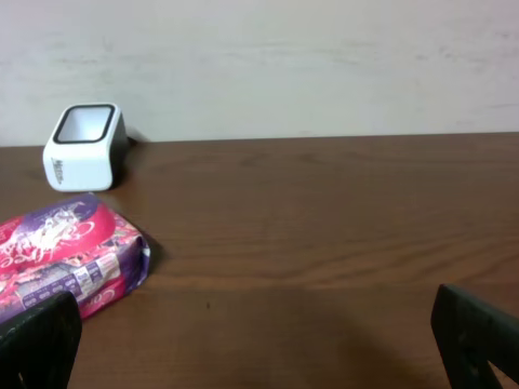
(1) Tool tip moves 10 centimetres along its heading. Still short of the pink box @ <69, 247> afterwards? (yes/no)
Solution: Yes
(2) If we only count the gripper's forward direction, how far is the small white barcode scanner @ <85, 147> from the fingertips in cm? No need to be exact. Say it as you would aloud.
Solution: Thirty-five centimetres
(3) Does aligning the hand with the small white barcode scanner @ <85, 147> involve moving right? (yes/no)
Solution: No
(4) Looking at the image, how far left or right of the fingertips is the pink box @ <69, 247> in cm? No need to be exact. Say it as you would aloud.
Solution: Fifteen centimetres to the left
